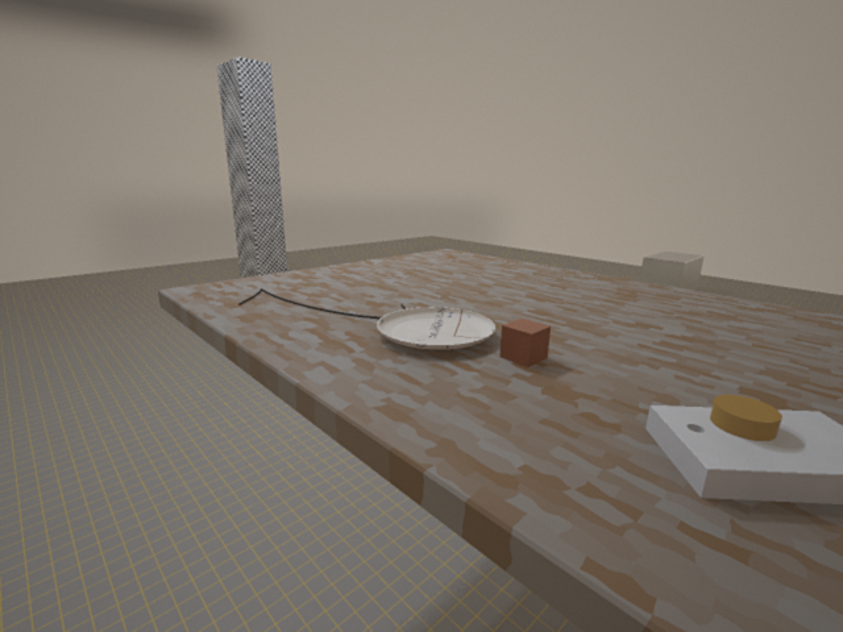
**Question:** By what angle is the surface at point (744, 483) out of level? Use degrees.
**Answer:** 90 deg

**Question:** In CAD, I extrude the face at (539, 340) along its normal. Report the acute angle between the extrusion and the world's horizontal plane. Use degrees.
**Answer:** 1 deg

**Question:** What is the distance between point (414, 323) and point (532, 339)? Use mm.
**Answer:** 164 millimetres

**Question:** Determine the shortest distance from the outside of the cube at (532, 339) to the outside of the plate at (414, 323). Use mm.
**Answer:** 22 millimetres

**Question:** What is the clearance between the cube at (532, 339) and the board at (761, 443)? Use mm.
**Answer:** 121 millimetres

